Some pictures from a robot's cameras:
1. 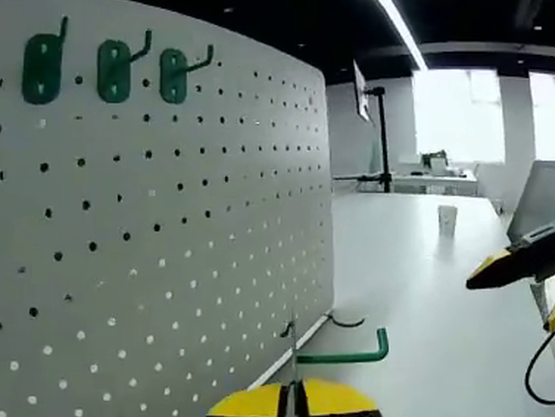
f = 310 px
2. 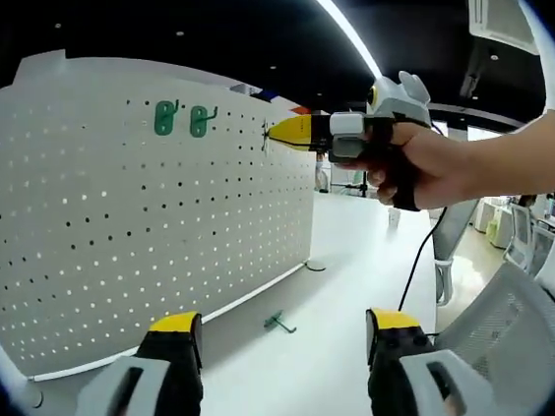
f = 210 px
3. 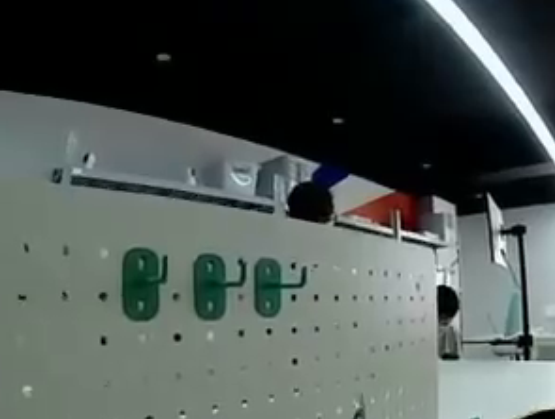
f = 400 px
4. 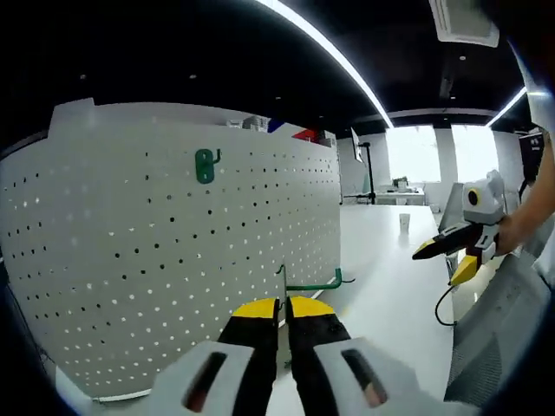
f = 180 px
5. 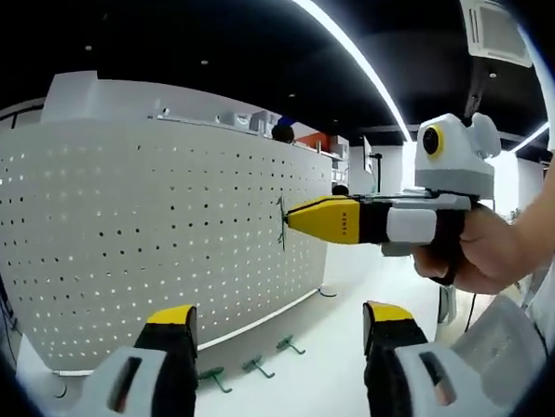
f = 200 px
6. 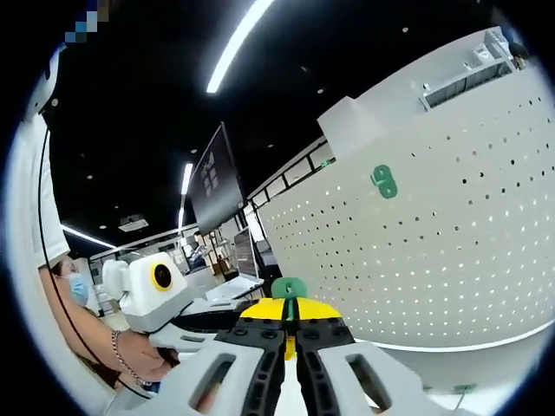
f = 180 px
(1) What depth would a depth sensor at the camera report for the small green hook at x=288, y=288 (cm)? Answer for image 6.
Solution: 12.1 cm.
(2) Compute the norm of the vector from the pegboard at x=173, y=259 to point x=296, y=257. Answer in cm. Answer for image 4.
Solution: 23.6 cm.
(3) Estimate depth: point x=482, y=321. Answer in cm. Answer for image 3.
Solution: 473.0 cm.
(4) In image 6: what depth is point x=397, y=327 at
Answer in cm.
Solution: 23.5 cm.
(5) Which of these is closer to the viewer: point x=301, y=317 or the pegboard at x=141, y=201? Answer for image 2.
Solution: The pegboard at x=141, y=201.
